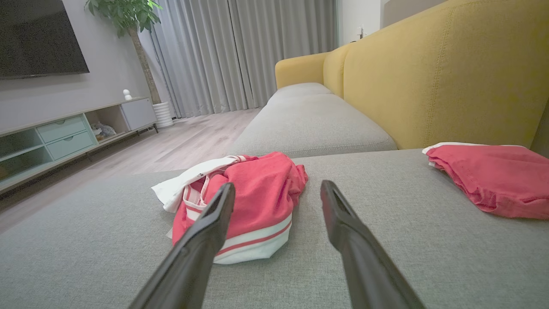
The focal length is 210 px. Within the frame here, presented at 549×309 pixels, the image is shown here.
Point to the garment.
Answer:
[257,201]

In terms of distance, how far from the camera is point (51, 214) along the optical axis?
411mm

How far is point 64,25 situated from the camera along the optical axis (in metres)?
2.014

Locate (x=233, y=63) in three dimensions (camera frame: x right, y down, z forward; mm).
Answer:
(-678, -1803, 3499)

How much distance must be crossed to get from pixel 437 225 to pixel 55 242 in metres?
0.535

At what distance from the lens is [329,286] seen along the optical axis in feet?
0.632

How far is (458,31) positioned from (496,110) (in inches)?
8.22

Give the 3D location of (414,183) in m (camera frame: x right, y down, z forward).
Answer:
(0.207, 0.018, 0.310)

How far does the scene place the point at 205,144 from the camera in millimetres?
2097

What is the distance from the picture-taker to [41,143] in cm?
160.7

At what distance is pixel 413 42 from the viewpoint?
21.80 inches

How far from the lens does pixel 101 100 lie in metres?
2.503

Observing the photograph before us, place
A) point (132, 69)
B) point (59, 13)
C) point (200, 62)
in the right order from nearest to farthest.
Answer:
point (59, 13), point (132, 69), point (200, 62)

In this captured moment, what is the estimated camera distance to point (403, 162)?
382 mm

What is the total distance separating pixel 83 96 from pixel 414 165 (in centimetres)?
316.6

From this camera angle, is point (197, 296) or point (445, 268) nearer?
point (197, 296)

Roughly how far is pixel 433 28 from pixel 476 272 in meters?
0.564
